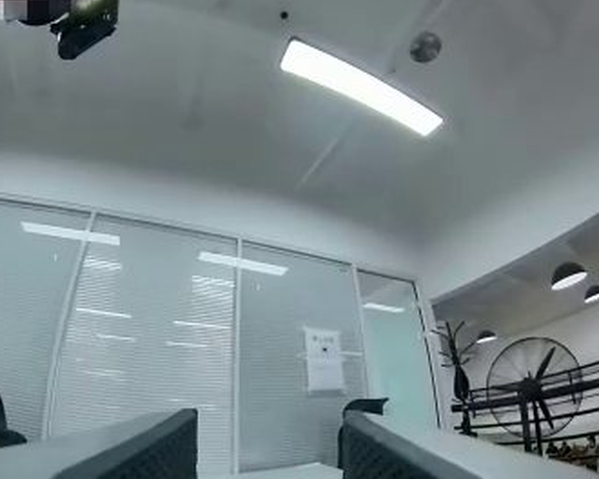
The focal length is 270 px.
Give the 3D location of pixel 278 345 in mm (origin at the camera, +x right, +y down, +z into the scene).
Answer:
(-136, 727, 1787)

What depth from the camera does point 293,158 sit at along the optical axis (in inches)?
113.76

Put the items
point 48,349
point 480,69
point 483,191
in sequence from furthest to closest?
point 483,191
point 480,69
point 48,349

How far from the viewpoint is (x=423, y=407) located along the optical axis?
7.193 ft

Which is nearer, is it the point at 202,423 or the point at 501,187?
the point at 202,423

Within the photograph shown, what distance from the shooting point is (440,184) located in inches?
123.01

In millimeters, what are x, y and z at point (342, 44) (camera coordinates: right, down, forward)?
(377, -1616, 2096)

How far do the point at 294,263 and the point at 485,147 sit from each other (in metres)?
2.371

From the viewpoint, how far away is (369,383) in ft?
6.436

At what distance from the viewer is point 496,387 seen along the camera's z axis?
5.886 ft

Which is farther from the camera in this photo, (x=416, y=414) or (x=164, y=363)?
(x=416, y=414)

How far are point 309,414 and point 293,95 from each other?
259.9 cm

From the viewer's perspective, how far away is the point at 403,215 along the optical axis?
3386 mm

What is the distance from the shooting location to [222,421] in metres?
1.349

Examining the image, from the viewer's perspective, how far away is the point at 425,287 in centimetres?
295.6

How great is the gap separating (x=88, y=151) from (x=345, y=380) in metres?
2.746

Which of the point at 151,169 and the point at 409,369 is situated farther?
the point at 409,369

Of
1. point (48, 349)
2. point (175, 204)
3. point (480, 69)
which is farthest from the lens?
point (480, 69)

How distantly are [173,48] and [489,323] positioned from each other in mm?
5169

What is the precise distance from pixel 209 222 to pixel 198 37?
1504 millimetres

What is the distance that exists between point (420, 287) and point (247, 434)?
7.598 ft

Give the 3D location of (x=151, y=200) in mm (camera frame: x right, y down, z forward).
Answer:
(-1100, -321, 1902)

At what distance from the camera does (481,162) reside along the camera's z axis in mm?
2679
